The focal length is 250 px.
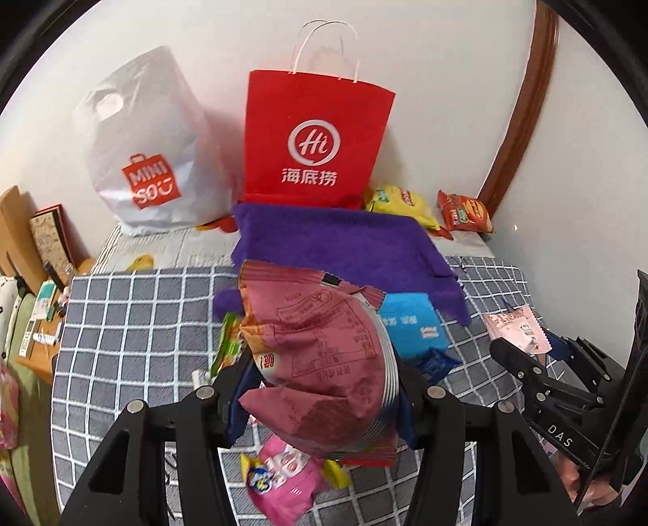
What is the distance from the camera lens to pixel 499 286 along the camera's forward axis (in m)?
0.45

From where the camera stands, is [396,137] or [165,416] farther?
[396,137]

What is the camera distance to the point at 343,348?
8.6 centimetres

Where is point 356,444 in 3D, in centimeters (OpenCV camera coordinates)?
(1.3, 5.8, 7.5)

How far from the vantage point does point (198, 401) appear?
66mm

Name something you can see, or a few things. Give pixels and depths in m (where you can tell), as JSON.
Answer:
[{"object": "red paper bag", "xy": [316, 142], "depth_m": 0.362}, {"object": "white plastic shopping bag", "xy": [150, 150], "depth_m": 0.259}, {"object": "checked bedspread", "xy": [133, 324], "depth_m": 0.262}, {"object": "puffy dark-pink snack bag", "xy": [320, 364], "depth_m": 0.084}, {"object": "wooden bedside stand", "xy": [36, 352]}, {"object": "blue box", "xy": [408, 324], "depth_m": 0.272}]

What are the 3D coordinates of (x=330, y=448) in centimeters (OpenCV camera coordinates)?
(0.4, 5.8, 7.3)

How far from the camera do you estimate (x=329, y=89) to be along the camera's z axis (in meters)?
0.29

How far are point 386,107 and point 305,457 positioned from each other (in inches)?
18.12

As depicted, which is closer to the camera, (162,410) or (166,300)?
(162,410)

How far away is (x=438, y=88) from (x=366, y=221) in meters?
0.38

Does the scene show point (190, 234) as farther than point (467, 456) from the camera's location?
Yes

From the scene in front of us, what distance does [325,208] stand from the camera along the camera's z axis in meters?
0.44

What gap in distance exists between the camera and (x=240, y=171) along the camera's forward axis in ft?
1.50

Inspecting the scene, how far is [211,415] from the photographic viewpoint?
6.6 centimetres

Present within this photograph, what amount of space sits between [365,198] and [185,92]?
1.325ft

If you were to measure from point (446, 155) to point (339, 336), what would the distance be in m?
0.66

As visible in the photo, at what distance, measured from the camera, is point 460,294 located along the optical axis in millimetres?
354
